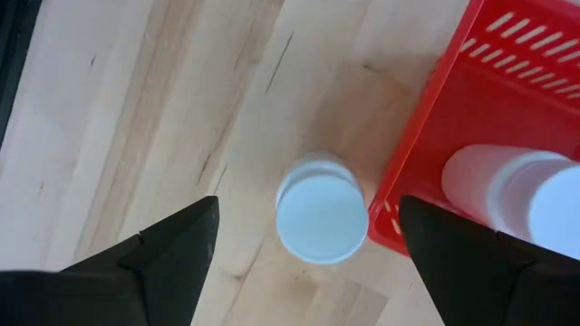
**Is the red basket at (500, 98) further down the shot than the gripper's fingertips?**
No.

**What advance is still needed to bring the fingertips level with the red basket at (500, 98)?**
7.1 cm along the approach axis.

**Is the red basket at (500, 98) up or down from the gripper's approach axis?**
It's up in the gripper's frame.

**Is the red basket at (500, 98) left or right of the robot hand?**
Right!

